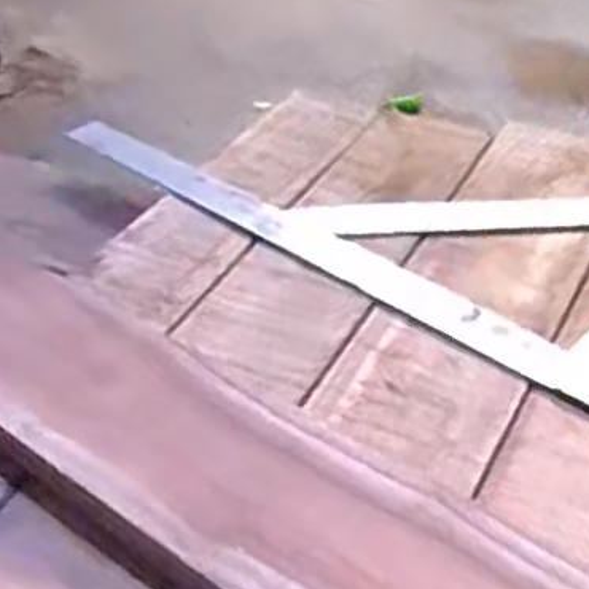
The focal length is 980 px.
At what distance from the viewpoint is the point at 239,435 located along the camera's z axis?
0.630m

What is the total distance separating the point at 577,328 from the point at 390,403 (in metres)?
0.165

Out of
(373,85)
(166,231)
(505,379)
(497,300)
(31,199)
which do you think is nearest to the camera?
(505,379)

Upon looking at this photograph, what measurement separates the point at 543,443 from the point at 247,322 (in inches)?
9.56

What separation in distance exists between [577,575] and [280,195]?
475 mm

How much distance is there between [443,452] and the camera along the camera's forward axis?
639mm

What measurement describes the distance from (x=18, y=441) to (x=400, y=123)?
1.722 ft

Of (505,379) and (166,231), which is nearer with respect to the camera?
(505,379)

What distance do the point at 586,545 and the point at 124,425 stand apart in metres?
0.299

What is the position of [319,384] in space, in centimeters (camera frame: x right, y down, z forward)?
(1.8, 6.4, 70.0)

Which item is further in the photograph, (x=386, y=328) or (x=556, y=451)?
(x=386, y=328)

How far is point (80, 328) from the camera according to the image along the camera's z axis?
0.692 metres

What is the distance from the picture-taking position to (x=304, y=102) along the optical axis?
3.479ft

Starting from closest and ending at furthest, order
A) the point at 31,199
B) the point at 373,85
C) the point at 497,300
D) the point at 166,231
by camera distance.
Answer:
1. the point at 497,300
2. the point at 166,231
3. the point at 31,199
4. the point at 373,85

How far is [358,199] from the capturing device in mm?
895

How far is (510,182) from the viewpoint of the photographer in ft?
3.038

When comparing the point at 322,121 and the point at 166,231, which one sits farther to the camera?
the point at 322,121

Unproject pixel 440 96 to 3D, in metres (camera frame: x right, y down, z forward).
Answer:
(0.351, -0.479, 2.332)

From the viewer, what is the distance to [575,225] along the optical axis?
2.761 feet

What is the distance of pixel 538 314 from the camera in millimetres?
748

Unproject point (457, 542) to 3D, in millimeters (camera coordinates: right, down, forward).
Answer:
(92, 140, 554)

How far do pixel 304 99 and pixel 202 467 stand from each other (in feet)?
1.829

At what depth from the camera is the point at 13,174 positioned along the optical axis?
40.55 inches
